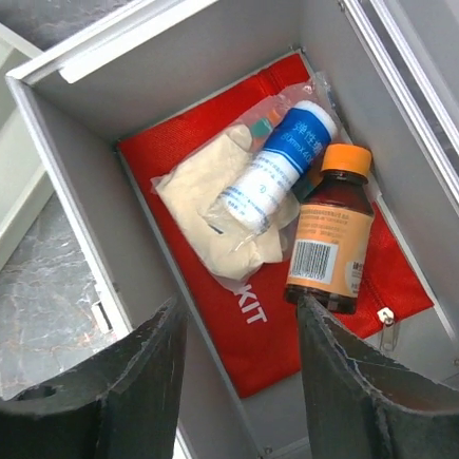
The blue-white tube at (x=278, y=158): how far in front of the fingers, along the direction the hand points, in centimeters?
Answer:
13
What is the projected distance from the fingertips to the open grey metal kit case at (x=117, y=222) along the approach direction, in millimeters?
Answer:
92
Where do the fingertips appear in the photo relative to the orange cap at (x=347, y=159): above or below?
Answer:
below
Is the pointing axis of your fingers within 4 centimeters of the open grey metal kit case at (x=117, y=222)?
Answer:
no
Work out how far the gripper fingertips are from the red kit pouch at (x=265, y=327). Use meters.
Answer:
0.15
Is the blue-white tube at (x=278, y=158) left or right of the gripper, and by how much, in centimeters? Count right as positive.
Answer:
2
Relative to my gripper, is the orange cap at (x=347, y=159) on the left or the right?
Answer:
right
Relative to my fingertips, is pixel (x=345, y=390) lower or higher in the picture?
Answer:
lower
